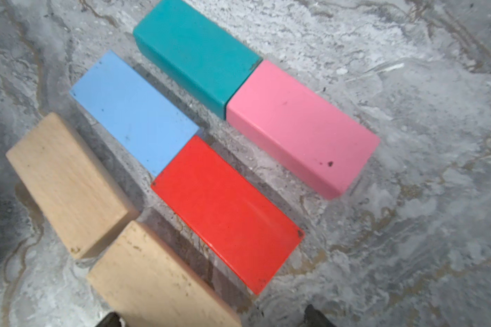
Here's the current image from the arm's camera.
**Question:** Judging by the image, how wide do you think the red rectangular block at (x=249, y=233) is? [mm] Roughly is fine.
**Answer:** 29 mm

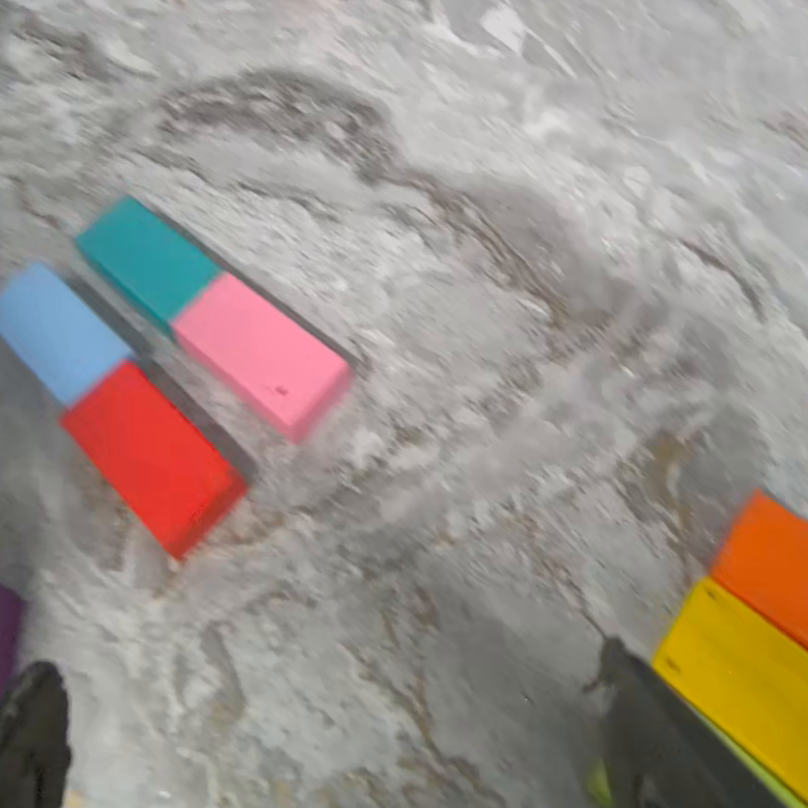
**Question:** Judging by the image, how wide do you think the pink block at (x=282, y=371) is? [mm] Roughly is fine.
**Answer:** 30 mm

